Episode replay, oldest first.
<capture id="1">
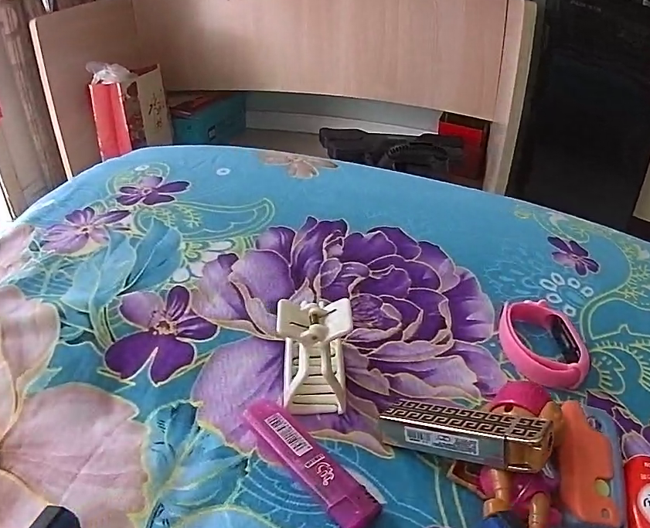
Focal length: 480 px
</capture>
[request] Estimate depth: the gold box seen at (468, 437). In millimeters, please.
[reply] 183
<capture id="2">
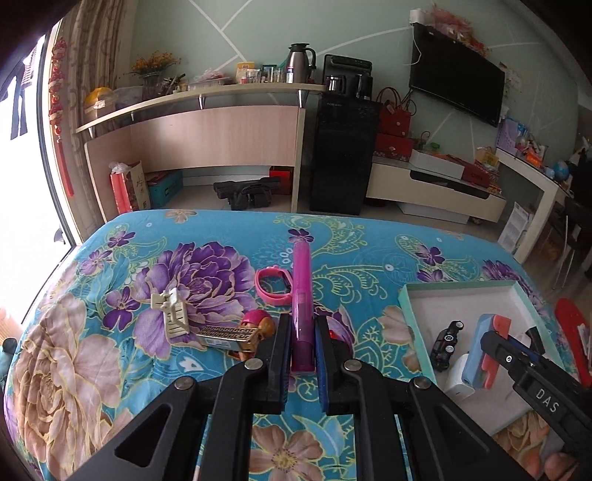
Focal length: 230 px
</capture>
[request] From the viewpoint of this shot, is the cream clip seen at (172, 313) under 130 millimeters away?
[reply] No
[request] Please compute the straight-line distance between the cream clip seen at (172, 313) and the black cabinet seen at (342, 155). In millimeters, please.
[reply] 1181
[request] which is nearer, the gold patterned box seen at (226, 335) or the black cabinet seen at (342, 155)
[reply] gold patterned box
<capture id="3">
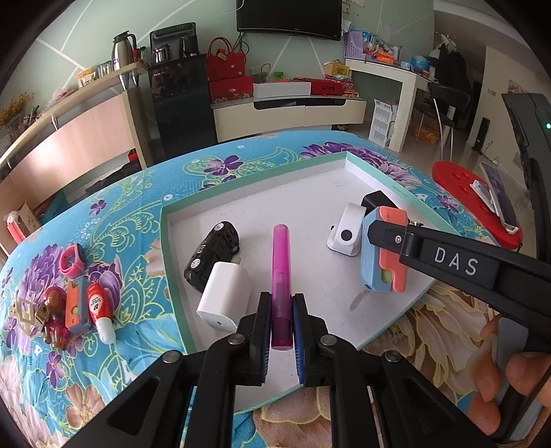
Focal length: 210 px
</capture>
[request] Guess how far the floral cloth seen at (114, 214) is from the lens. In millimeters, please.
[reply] 259
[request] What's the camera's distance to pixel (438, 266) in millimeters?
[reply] 64
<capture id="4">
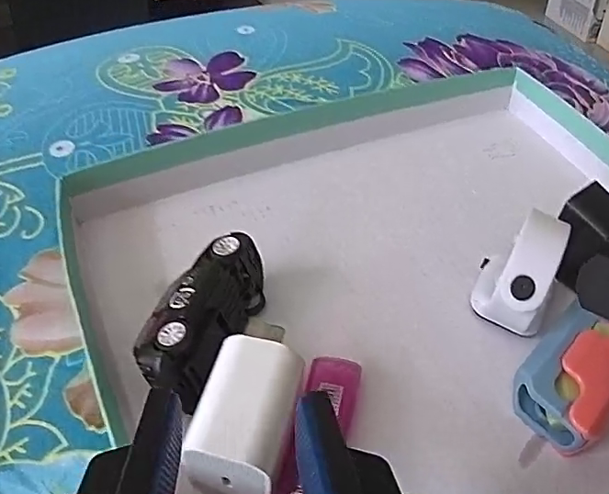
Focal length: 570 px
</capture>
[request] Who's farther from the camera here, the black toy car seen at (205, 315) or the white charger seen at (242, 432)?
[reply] black toy car
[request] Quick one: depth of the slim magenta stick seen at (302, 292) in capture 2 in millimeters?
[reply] 128
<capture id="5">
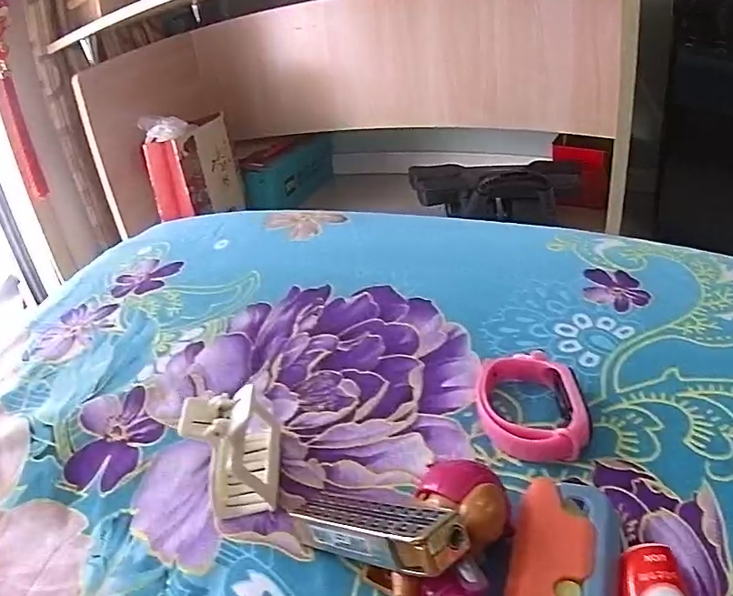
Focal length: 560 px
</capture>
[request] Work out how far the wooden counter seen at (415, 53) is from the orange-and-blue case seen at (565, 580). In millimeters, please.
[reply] 1402
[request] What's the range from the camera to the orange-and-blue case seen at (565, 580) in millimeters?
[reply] 166
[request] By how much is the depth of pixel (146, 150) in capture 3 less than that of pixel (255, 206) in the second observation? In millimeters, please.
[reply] 393
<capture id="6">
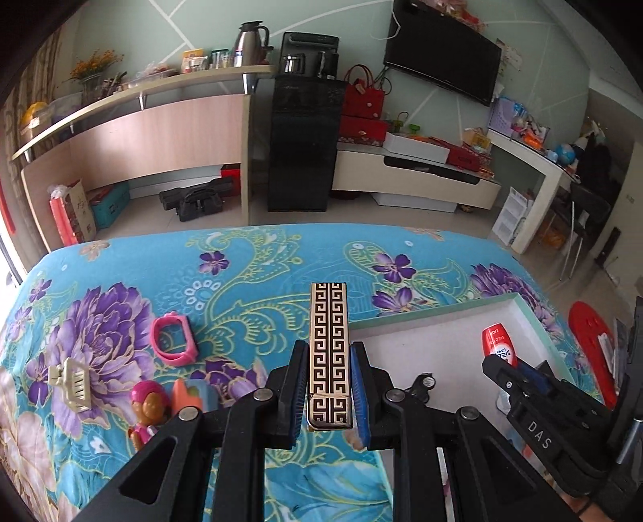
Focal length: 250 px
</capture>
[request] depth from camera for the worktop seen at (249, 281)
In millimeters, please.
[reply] 287
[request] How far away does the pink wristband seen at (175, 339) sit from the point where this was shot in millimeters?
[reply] 221
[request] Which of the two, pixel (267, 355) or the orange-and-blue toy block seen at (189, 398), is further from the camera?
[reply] pixel (267, 355)
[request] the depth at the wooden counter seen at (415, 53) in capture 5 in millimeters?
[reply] 1356
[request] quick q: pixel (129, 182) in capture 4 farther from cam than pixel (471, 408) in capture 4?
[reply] Yes
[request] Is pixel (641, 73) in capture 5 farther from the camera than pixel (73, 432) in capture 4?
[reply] Yes
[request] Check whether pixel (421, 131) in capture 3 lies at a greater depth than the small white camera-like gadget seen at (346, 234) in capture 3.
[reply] Yes
